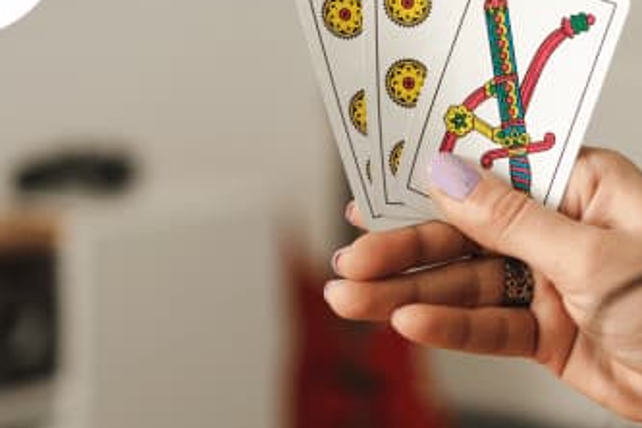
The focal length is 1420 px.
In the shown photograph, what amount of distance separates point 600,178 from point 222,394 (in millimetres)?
1766

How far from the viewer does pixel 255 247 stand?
267 cm

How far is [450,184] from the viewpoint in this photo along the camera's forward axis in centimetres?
94

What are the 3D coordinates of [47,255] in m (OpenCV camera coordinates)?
(-0.46, 0.07, 2.42)

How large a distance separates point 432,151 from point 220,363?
1702 millimetres

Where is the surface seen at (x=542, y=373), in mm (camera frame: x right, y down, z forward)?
(531, 381, 3411)

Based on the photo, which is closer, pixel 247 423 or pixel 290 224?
pixel 247 423

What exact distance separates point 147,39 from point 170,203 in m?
0.64

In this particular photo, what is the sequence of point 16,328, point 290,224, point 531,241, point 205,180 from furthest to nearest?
point 290,224
point 205,180
point 16,328
point 531,241

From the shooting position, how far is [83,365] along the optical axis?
2.40m

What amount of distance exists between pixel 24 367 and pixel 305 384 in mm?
781

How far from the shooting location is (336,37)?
3.24 feet

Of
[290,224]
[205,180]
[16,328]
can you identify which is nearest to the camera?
[16,328]

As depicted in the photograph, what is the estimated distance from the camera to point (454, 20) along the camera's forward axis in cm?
96

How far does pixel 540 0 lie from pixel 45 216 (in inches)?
60.0

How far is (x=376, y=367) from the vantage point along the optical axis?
9.84 feet

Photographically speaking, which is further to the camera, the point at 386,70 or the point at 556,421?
the point at 556,421

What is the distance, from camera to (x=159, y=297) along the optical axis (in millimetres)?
2491

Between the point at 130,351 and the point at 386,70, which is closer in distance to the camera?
the point at 386,70

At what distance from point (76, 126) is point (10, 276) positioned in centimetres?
68

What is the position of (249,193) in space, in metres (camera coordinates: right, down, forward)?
(-0.13, -0.04, 2.67)

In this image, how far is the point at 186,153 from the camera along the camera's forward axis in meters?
3.22

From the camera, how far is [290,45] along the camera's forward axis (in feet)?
11.3
